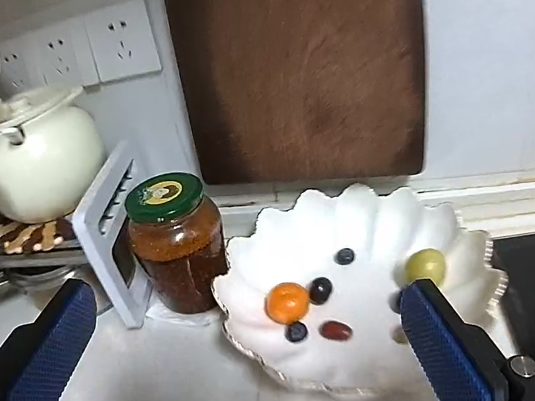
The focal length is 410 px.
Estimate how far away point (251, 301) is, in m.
0.404
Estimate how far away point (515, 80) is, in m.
0.398
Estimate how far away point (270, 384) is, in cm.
34.5
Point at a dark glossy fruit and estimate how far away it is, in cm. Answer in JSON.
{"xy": [335, 331], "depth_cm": 36.4}
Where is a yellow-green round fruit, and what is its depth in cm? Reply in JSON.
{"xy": [425, 262], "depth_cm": 37.5}
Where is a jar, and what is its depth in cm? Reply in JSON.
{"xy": [174, 224], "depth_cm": 38.3}
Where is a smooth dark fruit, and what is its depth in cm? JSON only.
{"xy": [320, 289], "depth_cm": 40.8}
